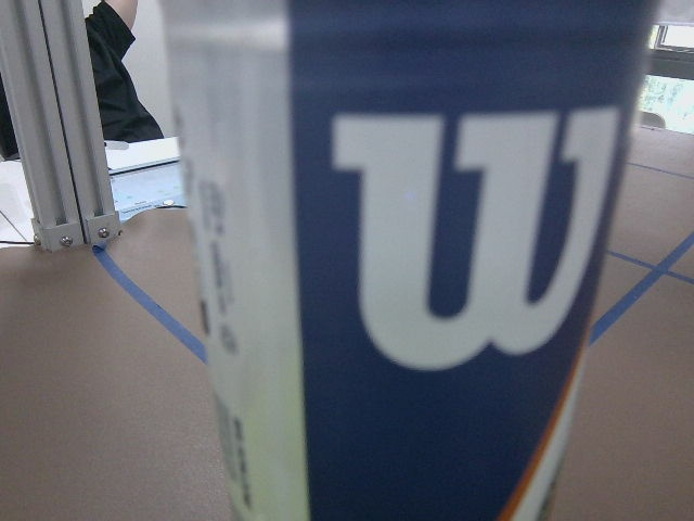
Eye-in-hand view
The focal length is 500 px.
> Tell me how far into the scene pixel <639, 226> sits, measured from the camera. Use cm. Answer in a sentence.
Pixel <639, 226> is at a depth of 59.0 centimeters.
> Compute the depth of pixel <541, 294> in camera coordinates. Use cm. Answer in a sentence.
Along the camera's viewing axis, pixel <541, 294> is 10.6 centimeters out.
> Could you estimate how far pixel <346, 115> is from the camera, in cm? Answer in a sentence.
The estimated depth of pixel <346, 115> from the camera is 8.8 centimeters.
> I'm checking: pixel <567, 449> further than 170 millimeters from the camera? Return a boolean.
true
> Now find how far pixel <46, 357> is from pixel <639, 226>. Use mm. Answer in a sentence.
The distance from pixel <639, 226> to pixel <46, 357> is 609 millimeters.
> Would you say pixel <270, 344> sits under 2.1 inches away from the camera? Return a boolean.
false
